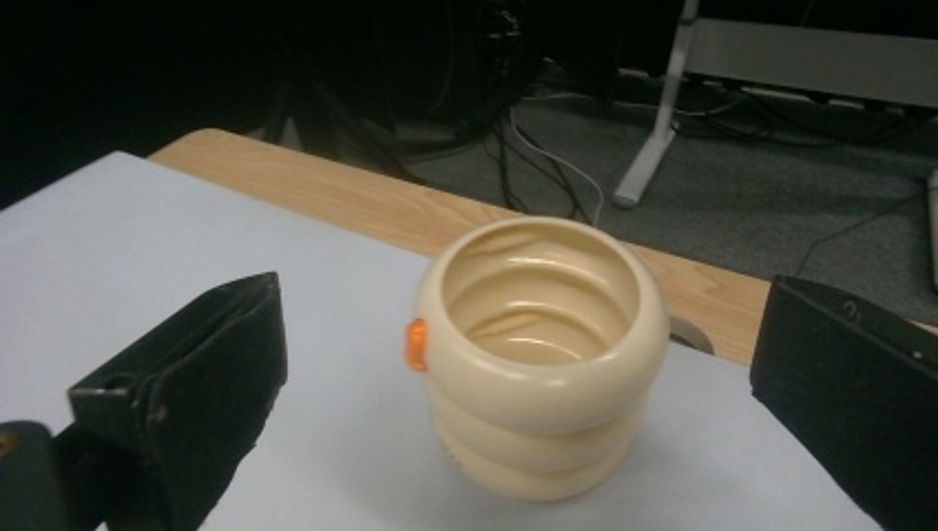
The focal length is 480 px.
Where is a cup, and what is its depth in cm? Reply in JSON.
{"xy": [538, 326], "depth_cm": 23.9}
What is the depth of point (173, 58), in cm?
112.0
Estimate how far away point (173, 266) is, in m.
0.361
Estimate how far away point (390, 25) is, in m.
1.303
